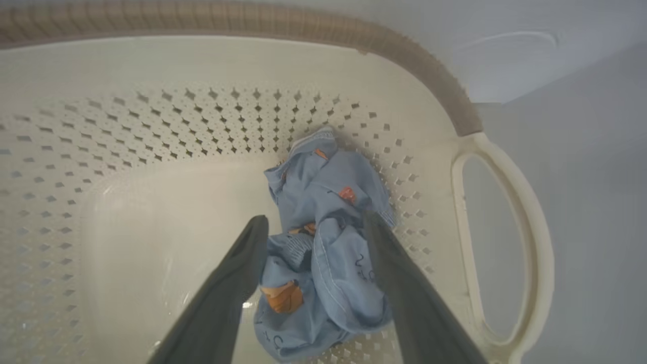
If I'm looking through this camera, how far away is the spot at pixel [350, 294]?
roughly 135 mm
between the spot at pixel [498, 258] and the spot at pixel [195, 245] which is further from camera
the spot at pixel [498, 258]
between the spot at pixel [89, 58] and the spot at pixel [245, 206] which is further from camera
the spot at pixel [245, 206]
